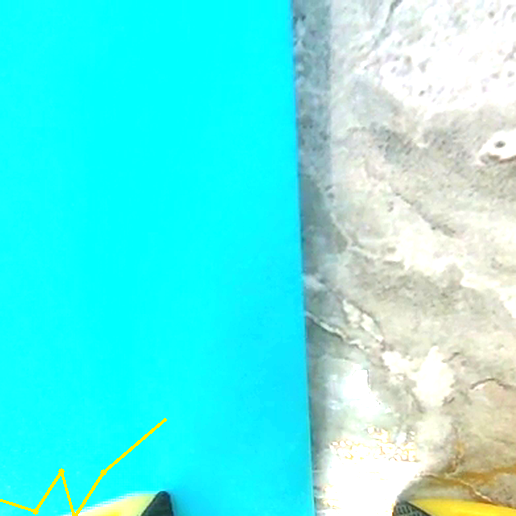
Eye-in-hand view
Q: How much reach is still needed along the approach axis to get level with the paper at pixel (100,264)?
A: Around 1.2 cm.
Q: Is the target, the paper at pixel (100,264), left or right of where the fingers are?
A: Left.
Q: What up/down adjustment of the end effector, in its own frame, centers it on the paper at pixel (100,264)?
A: Up by 4.3 cm.
